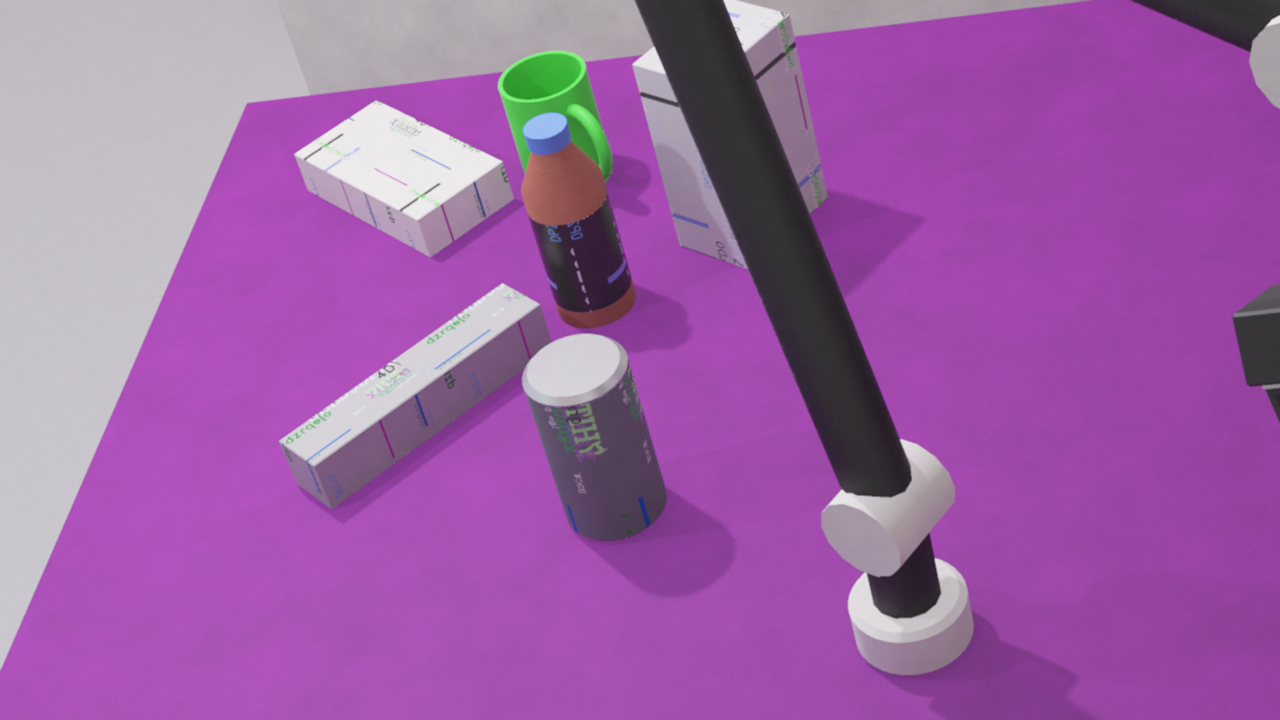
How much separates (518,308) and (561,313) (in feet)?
0.160

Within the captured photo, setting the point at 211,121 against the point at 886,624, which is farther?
the point at 211,121

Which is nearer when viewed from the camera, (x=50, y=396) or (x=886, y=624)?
(x=886, y=624)

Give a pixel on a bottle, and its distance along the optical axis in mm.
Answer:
(574, 227), 1608 mm

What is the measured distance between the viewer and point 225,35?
11.677 feet

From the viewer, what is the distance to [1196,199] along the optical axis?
5.330 ft

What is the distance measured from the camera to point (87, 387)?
2.942 m

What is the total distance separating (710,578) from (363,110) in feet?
2.004

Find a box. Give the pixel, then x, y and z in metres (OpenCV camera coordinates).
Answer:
[415,395], at (-0.150, 0.024, 1.585)

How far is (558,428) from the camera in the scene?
1.429 meters

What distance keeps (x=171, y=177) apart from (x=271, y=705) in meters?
1.941

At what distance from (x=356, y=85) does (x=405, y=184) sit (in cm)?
41.2

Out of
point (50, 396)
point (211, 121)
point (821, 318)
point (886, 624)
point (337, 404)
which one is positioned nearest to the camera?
point (821, 318)

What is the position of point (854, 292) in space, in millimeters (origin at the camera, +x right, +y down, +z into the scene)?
(148, -46, 1629)

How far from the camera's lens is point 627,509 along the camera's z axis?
57.90 inches

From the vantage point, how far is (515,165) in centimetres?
184.3

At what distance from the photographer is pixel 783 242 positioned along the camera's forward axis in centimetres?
119.8

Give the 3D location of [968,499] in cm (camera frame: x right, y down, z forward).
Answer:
(20.1, 8.5, 144.9)

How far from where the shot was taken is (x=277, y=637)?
1490 millimetres
